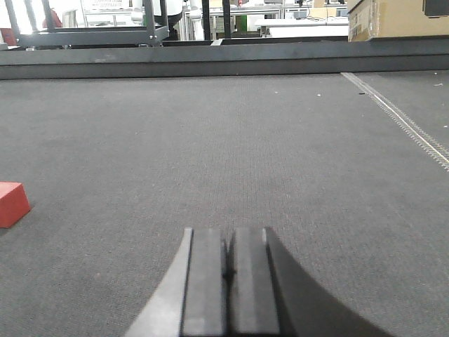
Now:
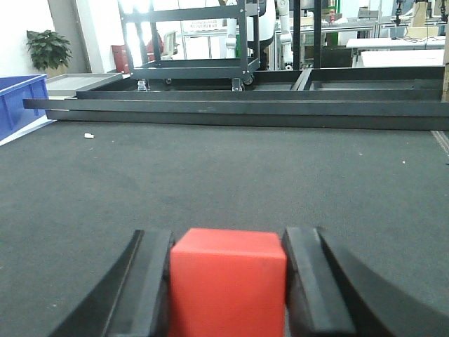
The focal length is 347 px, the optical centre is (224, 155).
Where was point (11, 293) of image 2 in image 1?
out of view
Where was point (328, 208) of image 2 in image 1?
[246, 135]
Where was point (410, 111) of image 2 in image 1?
[320, 52]
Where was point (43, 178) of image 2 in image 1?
out of view
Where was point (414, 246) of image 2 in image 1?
[339, 156]
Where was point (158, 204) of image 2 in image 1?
[36, 148]
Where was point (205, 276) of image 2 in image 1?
out of view
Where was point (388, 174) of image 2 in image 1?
[305, 105]
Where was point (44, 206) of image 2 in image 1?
out of view
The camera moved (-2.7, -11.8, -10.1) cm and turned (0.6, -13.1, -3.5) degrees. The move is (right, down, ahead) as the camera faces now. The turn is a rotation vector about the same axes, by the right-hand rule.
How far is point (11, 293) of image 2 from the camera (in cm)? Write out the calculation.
In image 1: out of view, so can't triangulate
Depth ≈ 50.1 cm
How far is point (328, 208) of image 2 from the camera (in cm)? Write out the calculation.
In image 1: (246, 135)
Lens distortion: small
With the camera's turn undone = (246, 135) rotated by (-0.6, 13.1, 3.5) degrees = (329, 142)
Parallax in y = 142 - 208 = -66 px
Pixels from centre = 142 - 155 = -13 px
Depth = (focal length · move down - pixels from centre · move ahead) / parallax = (347 · (-11.8) - (-13) · (-10.1)) / (-66) = (-4094.6 - 131.3) / (-66) = -4225.9 / (-66) = 64.0 cm
